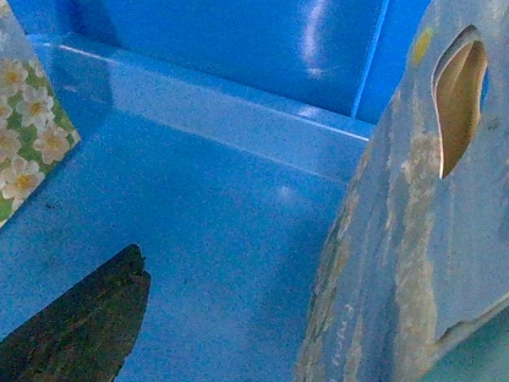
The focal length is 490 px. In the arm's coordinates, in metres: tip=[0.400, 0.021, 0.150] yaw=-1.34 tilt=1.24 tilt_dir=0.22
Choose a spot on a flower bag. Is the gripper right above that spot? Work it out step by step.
Flower bag: at (456, 216)
Spot straight below the gripper: (335, 335)
Error right in the picture ~ 0.017 m
Error up in the picture ~ -0.001 m
Picture right, in the arm's axes = (cos(yaw), sin(yaw)) = (cos(-1.34), sin(-1.34)) = (0.229, -0.973)
Picture up, in the arm's axes = (-sin(yaw), cos(yaw)) = (0.973, 0.229)
Move = error right * picture right + error up * picture up = 0.017 * (0.229, -0.973) + (-0.001) * (0.973, 0.229) = (0.003, -0.017) m
Target = tip + move = (0.400, 0.021) + (0.003, -0.017) = (0.403, 0.004) m
Distance to move = sqrt(0.003**2 + (-0.017)**2) = 0.017 m
Lined up (within 0.02 m)? 0.017 < 0.02, so yes
